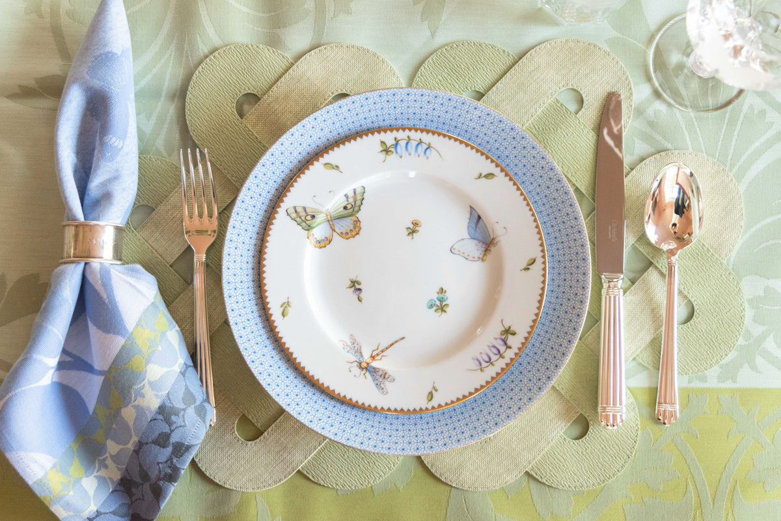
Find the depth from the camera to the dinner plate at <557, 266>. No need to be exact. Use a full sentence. Along the camera's viewing axis, the dinner plate at <557, 266> is 45 cm out.
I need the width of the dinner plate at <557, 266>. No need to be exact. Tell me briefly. The dinner plate at <557, 266> measures 27 cm across.
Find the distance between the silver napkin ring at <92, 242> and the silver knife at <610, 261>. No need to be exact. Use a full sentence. In the real scene, the silver napkin ring at <92, 242> and the silver knife at <610, 261> are separated by 38 cm, point to point.
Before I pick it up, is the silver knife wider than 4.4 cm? No
